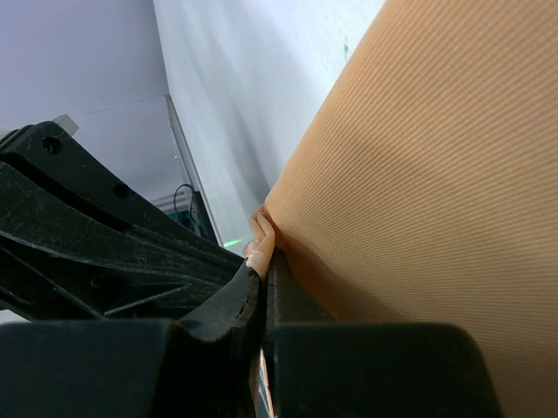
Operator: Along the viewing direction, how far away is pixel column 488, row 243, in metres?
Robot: Approximately 0.058 m
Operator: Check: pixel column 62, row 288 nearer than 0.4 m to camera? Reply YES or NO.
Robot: YES
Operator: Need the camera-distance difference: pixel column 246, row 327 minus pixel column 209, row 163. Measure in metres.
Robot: Approximately -0.311 m
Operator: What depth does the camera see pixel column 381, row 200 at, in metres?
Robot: Approximately 0.081 m
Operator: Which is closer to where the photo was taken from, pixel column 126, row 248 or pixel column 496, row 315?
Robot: Pixel column 496, row 315
